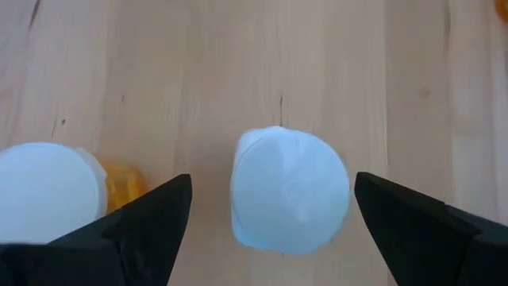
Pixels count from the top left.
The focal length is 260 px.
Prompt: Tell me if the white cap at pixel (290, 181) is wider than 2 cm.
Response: Yes

